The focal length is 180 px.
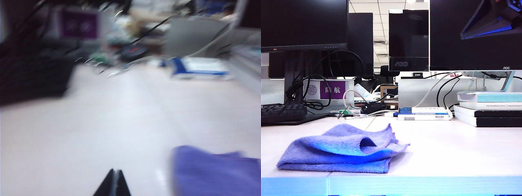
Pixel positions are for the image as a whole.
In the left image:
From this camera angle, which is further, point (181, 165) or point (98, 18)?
point (98, 18)

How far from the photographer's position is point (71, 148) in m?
0.317

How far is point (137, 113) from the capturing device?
1.374ft

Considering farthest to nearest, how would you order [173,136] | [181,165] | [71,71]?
[71,71], [173,136], [181,165]

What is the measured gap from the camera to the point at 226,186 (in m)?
0.275

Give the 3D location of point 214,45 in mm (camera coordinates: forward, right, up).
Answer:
(699, 303, 199)

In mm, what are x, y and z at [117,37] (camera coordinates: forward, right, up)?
(665, -60, 219)

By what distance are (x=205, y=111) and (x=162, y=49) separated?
12.88 inches

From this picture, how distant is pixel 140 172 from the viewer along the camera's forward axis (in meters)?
0.294

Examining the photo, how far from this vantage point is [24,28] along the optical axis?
1.475 feet

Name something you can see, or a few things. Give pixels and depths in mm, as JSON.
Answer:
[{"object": "rag", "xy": [216, 171], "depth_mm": 291}]

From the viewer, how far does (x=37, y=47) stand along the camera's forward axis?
1.607ft

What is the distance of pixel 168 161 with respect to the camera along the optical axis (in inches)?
12.59

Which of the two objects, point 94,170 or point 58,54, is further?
point 58,54

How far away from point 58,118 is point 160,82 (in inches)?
12.44

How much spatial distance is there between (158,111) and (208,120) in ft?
0.387

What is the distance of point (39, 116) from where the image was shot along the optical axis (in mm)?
372

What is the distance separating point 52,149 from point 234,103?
1.526ft
